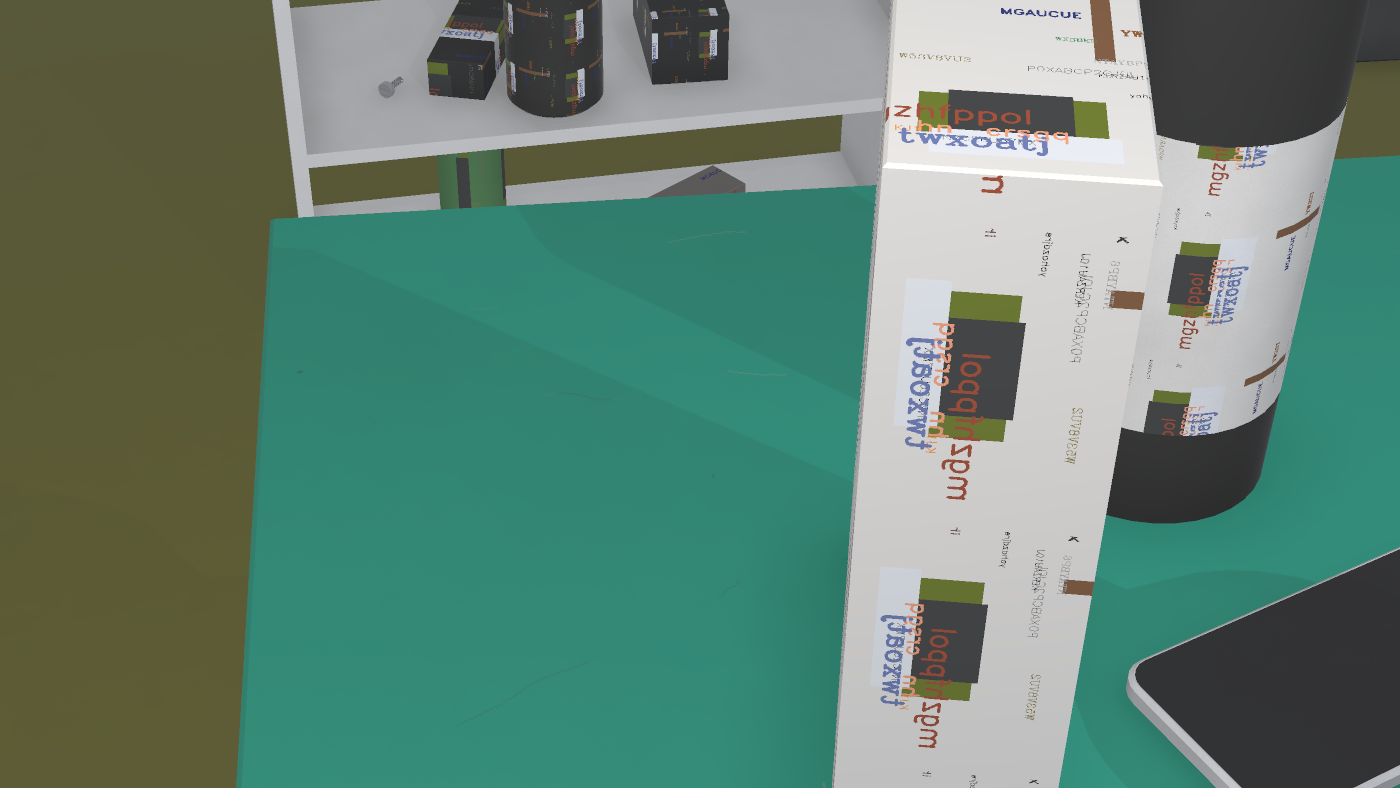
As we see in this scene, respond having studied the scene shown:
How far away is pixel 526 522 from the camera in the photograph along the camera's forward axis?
29.45 inches

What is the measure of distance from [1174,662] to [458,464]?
263 mm

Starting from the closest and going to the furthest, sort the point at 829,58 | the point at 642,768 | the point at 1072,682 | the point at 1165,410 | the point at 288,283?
1. the point at 1072,682
2. the point at 642,768
3. the point at 1165,410
4. the point at 288,283
5. the point at 829,58

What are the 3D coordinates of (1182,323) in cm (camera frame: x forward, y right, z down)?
(69.9, 15.9, -2.3)

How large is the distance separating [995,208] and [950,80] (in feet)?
0.120

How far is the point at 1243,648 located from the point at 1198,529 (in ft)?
0.223

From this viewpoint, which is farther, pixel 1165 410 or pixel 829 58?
pixel 829 58

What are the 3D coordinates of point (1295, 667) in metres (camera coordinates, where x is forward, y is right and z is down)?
(0.685, 0.192, 0.088)

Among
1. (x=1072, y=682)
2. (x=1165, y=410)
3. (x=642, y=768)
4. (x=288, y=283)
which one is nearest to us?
(x=1072, y=682)

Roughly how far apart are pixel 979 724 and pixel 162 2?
2225 mm

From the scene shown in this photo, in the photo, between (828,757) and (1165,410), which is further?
(1165,410)

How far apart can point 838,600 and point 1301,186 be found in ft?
0.665

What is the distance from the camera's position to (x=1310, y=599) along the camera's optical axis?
71.1cm

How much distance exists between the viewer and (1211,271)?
686mm

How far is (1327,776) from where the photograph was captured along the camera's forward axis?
0.649m

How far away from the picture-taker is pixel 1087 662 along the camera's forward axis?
27.45 inches

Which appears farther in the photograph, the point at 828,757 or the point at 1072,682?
the point at 828,757

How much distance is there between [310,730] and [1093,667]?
25.3cm

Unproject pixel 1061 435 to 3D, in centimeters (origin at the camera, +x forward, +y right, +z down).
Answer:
(44.5, 7.6, 0.9)

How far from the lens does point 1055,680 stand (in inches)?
19.25

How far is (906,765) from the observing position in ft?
1.678

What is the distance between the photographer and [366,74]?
1933mm

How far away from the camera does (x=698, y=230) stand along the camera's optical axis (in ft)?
2.938
